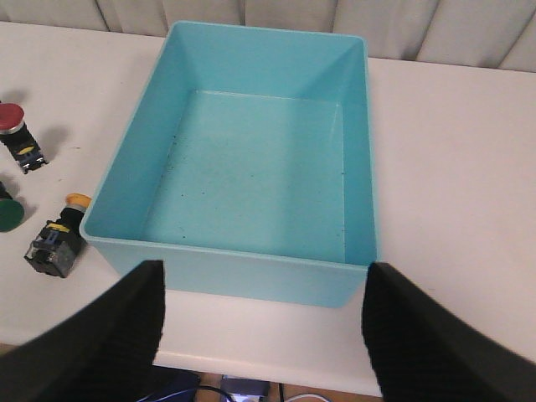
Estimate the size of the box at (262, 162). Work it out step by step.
Actual size ≈ 23.4 cm
Edge pixels: (119, 147), (372, 174)
Size in pixels = sqrt((372 - 119)^2 + (174 - 147)^2) = 254 px
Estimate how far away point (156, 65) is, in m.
0.451
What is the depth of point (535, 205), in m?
0.484
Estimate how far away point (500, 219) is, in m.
0.470
